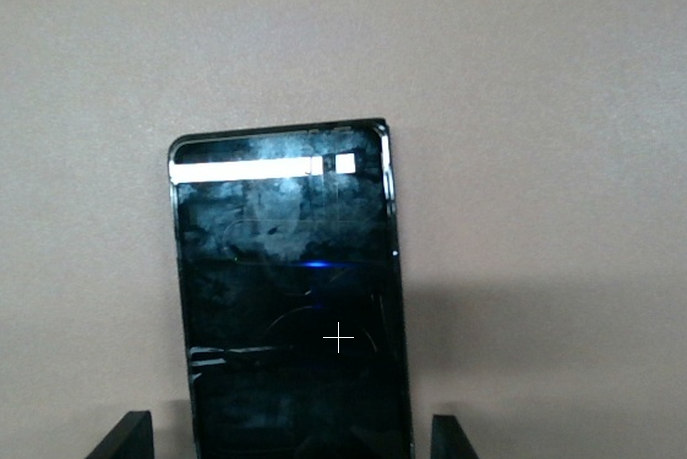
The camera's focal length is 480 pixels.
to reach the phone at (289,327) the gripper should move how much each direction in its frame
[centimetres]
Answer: left by 0.1 centimetres; up by 3.7 centimetres; back by 0.7 centimetres
